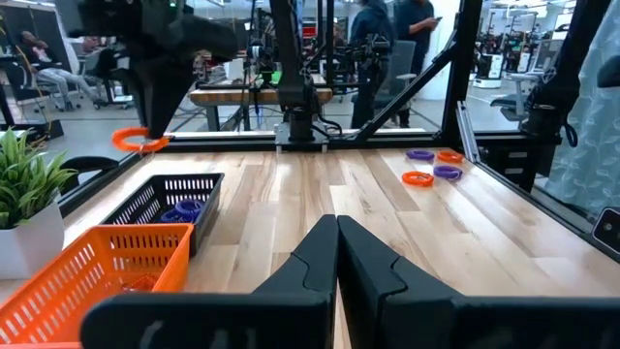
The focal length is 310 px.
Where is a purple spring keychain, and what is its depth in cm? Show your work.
Location: (449, 173)
Endpoints: (434, 173), (462, 173)
Apparent span = 462 - 434 = 28 px
Physical span: about 5.2 cm
Depth = focal length * physical span / apparent span = 310 * 5.2 / 28 = 57.6 cm
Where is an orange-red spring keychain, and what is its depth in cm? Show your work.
Location: (417, 178)
Endpoints: (402, 179), (433, 179)
Apparent span = 433 - 402 = 31 px
Physical span: about 5.5 cm
Depth = focal length * physical span / apparent span = 310 * 5.5 / 31 = 55.0 cm
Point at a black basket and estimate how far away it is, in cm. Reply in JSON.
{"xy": [167, 189], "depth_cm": 48.6}
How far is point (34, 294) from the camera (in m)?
0.268
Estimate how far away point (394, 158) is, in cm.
70.4
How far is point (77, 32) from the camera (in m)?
0.262
